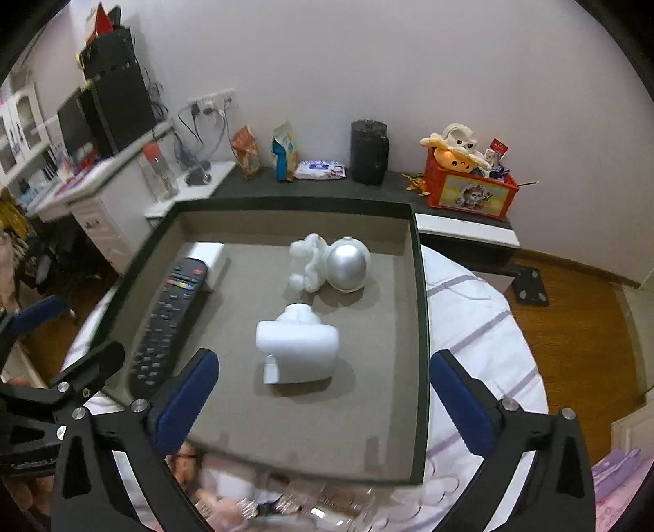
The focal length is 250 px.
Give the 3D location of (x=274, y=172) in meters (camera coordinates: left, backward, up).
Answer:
(0.200, -0.985, 0.453)

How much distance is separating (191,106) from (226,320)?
1.101 meters

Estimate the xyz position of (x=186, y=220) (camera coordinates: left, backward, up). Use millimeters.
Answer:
(172, -281, 76)

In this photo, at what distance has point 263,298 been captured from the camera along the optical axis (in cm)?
23.7

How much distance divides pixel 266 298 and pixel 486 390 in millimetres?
201

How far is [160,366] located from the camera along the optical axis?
0.570ft

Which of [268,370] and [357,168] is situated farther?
[357,168]

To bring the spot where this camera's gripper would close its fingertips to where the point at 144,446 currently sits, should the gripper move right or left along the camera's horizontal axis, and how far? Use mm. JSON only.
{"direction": "left", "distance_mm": 50}

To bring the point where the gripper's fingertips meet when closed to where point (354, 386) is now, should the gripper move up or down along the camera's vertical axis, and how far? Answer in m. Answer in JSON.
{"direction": "down", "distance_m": 0.046}

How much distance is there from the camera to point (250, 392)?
0.599 ft

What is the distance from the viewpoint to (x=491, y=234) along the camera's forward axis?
0.715 metres

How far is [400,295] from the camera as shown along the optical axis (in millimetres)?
227

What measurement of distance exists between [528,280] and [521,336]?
49.31 inches

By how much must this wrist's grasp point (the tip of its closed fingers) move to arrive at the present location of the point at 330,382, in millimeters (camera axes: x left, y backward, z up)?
(-5, -57, -43)

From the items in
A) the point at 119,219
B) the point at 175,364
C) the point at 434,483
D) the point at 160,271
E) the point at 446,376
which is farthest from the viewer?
the point at 119,219

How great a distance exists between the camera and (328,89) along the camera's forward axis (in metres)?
0.732

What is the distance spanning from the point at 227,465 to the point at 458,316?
0.233 meters

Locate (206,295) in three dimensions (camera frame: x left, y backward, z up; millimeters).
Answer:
(120, -243, -15)

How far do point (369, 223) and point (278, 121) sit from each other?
2.867 ft

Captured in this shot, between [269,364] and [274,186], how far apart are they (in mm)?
854

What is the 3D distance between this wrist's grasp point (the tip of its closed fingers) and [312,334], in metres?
0.029

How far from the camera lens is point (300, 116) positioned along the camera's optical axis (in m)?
0.836

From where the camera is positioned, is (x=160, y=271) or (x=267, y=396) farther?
(x=160, y=271)

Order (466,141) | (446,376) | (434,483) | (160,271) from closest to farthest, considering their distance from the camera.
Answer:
(446,376) → (434,483) → (160,271) → (466,141)

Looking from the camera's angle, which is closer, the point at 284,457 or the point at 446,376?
the point at 446,376

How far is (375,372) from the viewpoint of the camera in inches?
7.43

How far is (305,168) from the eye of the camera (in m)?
0.941
